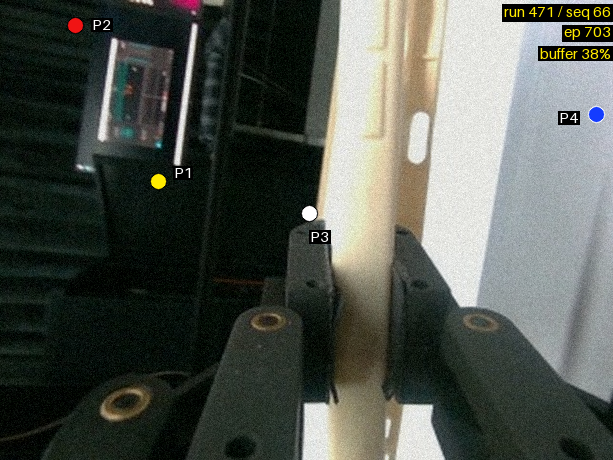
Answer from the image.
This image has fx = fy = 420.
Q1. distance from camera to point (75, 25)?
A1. Around 5.8 feet.

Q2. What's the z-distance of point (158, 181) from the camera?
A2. Around 4.8 feet.

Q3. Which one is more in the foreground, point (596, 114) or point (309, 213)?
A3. Point (596, 114).

